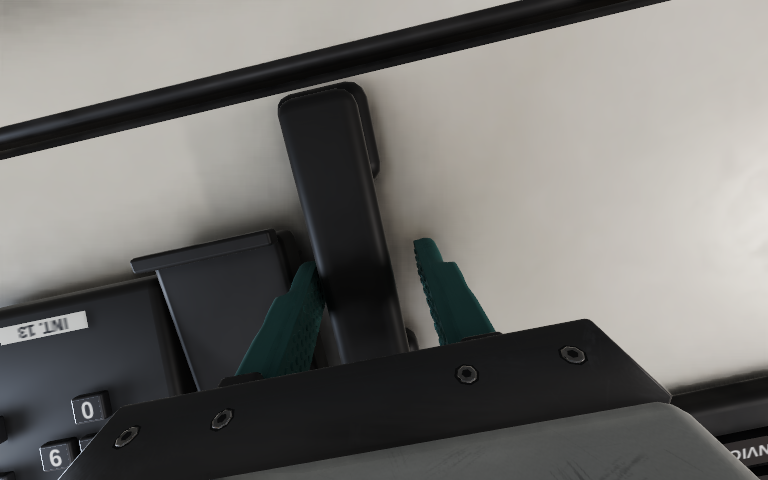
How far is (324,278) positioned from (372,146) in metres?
0.068

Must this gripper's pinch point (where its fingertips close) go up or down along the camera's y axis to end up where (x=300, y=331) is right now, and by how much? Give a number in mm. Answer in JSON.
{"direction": "down", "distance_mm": 20}

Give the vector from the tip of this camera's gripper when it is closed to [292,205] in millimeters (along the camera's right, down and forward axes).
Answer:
(-46, -34, 12)

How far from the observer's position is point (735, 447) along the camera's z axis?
0.532ft

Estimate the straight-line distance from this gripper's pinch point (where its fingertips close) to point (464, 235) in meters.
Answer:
0.060

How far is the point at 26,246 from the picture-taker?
6.68 inches

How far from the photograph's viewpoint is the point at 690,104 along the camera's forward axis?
0.152m

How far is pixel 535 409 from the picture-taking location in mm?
47

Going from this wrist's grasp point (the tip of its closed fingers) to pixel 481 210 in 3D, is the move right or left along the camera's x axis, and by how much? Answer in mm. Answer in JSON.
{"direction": "right", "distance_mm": 65}

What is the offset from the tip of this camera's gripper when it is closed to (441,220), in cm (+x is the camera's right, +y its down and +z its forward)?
(4.2, -2.5, 1.2)

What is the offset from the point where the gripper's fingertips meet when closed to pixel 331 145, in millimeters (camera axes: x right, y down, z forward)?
(-15, -55, -31)

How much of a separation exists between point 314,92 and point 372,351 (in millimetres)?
127

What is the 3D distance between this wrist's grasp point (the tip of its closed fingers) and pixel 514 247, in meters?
0.087

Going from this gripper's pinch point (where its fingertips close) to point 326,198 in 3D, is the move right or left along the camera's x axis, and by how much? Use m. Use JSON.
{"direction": "left", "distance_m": 0.018}

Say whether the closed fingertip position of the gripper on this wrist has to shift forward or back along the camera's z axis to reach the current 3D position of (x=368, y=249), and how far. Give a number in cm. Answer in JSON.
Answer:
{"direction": "back", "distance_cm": 2.4}

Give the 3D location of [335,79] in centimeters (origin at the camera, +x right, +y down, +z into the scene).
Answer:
(-2.7, -8.8, 15.3)

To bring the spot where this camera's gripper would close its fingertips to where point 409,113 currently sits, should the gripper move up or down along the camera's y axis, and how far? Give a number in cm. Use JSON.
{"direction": "up", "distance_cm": 8.4}

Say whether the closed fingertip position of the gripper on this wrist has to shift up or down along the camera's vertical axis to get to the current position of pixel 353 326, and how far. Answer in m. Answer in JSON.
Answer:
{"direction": "down", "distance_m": 0.027}

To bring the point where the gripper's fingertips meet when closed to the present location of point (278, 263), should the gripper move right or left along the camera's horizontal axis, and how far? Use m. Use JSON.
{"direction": "left", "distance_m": 0.046}

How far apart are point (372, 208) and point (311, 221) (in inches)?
1.11
